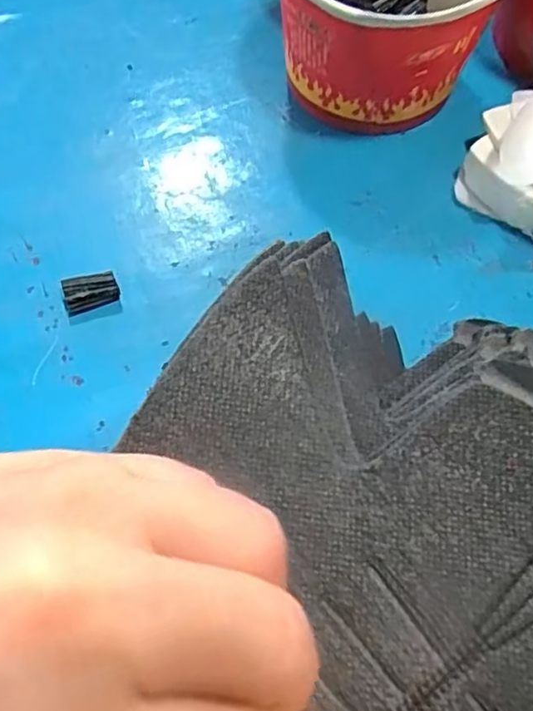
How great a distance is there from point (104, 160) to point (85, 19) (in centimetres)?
11.2

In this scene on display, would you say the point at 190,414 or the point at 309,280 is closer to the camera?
the point at 190,414

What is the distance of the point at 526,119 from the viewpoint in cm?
32.8

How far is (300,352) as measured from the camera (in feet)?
0.609

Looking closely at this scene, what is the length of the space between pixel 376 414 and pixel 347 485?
26mm

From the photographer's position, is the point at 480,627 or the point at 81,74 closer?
the point at 480,627

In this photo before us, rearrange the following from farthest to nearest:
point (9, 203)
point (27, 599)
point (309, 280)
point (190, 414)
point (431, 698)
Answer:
1. point (9, 203)
2. point (309, 280)
3. point (190, 414)
4. point (431, 698)
5. point (27, 599)

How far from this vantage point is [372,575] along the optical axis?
16.4 centimetres

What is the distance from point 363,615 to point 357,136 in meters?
0.281

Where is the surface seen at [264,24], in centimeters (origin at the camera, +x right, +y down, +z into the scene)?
(-0.1, -20.9, 40.5)

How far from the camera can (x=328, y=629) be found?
0.525ft

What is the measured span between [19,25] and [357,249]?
0.256 metres

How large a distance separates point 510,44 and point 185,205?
225mm

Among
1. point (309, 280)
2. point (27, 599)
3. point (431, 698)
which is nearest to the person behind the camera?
point (27, 599)

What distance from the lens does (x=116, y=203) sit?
0.341m

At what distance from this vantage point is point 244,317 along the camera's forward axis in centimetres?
18.3

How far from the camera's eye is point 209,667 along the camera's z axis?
0.376 ft

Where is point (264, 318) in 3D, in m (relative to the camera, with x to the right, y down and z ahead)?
(-0.001, -0.011, 0.185)

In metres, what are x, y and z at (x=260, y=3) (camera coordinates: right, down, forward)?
(-0.004, -0.226, 0.410)

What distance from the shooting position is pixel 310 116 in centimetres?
37.1

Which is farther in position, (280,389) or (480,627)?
(280,389)

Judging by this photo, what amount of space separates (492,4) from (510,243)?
0.114 metres

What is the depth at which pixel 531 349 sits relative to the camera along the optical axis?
7.32 inches
